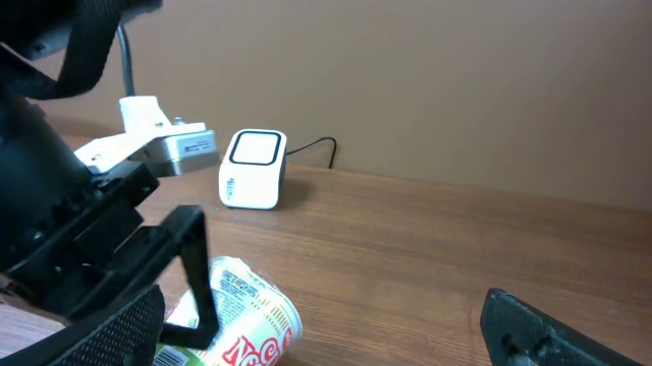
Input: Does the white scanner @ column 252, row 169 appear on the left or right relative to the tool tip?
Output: Left
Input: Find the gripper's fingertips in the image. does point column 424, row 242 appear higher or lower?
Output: Higher
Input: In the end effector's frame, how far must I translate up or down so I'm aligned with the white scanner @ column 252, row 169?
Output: Down: 11.3 cm
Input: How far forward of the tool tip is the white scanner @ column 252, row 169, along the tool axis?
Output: 37.6 cm
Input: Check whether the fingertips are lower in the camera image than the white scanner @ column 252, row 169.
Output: Yes
